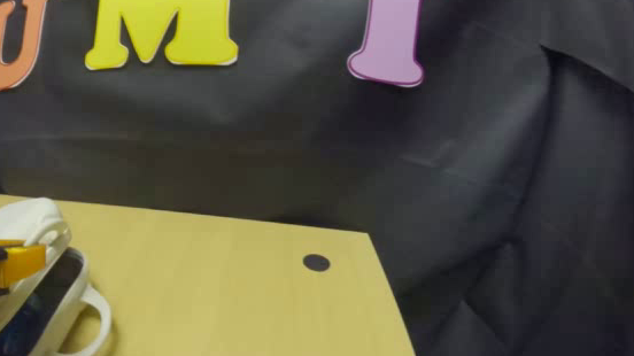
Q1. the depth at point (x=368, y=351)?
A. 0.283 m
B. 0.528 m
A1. B

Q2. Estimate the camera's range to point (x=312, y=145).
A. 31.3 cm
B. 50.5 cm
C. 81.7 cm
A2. C

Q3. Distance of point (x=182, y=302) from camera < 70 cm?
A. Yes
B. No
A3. A

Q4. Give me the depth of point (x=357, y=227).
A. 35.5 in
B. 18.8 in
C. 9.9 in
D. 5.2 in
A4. A

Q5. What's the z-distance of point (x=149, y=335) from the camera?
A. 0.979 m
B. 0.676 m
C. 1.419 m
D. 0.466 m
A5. D

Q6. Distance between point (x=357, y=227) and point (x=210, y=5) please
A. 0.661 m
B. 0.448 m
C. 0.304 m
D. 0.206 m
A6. A

